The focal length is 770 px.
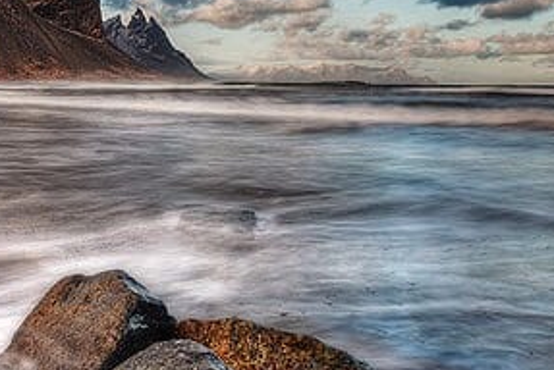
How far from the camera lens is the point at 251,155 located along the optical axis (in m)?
23.6

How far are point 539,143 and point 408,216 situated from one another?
1809 centimetres

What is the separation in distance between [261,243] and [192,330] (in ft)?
18.6

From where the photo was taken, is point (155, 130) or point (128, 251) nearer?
point (128, 251)

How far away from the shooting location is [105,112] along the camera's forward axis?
151 ft

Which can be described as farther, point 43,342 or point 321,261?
point 321,261

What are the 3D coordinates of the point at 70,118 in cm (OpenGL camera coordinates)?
(-1067, 346, -3888)

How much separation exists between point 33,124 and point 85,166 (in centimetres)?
1635

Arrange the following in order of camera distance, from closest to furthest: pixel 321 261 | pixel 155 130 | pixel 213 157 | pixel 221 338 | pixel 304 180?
pixel 221 338 < pixel 321 261 < pixel 304 180 < pixel 213 157 < pixel 155 130

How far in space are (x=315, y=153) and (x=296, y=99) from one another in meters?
53.9

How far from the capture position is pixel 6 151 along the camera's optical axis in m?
21.7

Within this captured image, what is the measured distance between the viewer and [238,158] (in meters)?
22.3

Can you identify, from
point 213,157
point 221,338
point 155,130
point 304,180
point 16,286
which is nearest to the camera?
point 221,338

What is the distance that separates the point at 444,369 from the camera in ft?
20.0

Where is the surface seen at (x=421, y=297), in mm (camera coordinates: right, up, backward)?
(1442, -1151, -8126)

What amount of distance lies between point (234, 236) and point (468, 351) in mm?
4750

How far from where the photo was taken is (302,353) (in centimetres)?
448

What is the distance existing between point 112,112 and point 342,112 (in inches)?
571

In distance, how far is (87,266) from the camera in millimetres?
8845

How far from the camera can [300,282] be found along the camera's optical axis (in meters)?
8.53

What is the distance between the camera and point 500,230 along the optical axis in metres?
12.4

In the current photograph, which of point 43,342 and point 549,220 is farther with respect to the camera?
point 549,220

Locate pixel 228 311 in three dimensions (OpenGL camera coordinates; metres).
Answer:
(-0.47, -1.22, -7.41)
